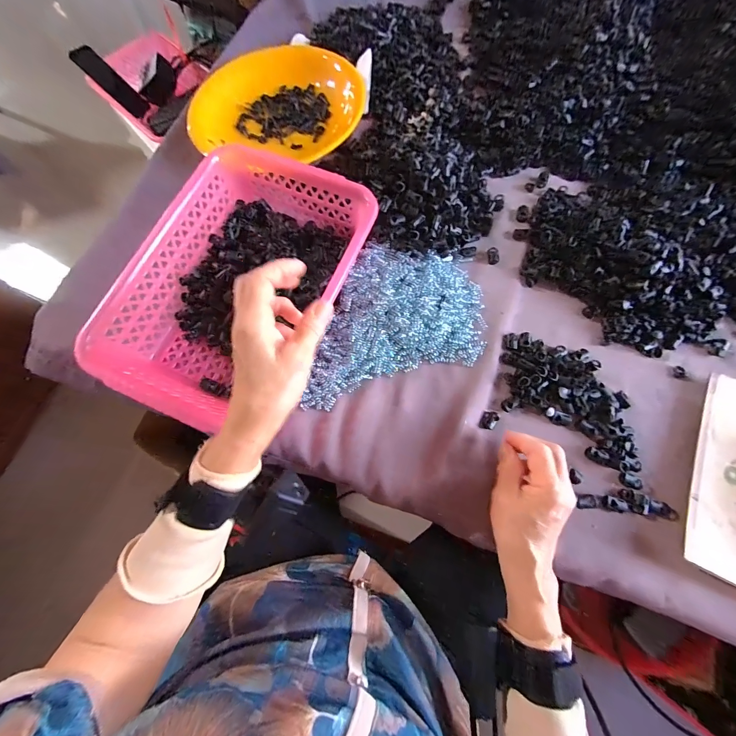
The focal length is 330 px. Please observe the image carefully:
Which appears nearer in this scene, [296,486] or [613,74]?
[296,486]

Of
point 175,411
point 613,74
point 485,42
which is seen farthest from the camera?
point 485,42

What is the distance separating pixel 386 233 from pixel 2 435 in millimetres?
1031

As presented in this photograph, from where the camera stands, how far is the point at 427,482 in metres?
0.349

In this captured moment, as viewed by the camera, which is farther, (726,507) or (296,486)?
(726,507)

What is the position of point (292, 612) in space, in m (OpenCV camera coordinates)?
(-0.068, 0.223, 0.300)

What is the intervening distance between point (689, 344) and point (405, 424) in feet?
1.157

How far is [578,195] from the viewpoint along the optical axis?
0.450m

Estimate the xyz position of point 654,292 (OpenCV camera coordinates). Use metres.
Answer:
(0.330, -0.087, 0.380)

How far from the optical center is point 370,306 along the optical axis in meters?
0.388

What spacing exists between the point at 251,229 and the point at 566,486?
447 millimetres

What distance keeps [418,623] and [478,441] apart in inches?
7.82

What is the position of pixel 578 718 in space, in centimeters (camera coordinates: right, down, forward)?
(15.9, 26.6, 25.0)

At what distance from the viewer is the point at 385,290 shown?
393 mm

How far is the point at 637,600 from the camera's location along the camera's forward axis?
0.330 m

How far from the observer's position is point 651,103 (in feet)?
1.444

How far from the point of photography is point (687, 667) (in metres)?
0.468

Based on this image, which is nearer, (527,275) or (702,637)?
(527,275)

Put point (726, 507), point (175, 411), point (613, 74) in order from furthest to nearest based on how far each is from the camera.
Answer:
point (613, 74)
point (726, 507)
point (175, 411)

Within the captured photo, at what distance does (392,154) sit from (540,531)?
1.440 feet

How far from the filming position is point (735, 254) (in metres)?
0.399

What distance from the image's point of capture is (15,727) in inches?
7.04

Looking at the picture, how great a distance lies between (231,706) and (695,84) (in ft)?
2.614
